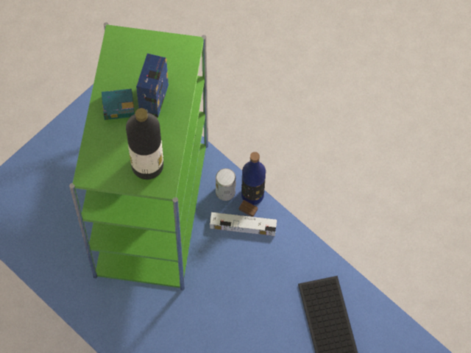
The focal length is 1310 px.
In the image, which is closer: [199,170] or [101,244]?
[101,244]

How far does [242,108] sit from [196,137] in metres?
1.38

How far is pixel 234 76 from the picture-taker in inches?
218.84

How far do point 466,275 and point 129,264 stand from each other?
160.1 centimetres

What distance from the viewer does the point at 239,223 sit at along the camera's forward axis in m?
4.25

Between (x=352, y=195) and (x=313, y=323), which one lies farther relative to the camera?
(x=352, y=195)

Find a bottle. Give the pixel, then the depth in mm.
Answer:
(253,180), 4146 mm

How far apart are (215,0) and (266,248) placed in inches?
69.75

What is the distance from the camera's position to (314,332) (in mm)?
4127

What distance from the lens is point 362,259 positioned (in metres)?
5.23

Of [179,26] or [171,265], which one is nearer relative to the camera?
[171,265]

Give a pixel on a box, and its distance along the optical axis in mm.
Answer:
(152,84), 3500 mm

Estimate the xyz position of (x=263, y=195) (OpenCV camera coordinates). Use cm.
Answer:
(9.0, 6.1, 429.5)

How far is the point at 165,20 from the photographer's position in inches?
223.04

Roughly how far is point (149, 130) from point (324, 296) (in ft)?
3.62

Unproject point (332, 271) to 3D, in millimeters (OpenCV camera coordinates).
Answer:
(312, 307, 4229)

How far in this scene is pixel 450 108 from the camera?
18.067 feet

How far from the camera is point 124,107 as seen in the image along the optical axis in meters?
3.62

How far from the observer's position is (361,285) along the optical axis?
13.814 feet
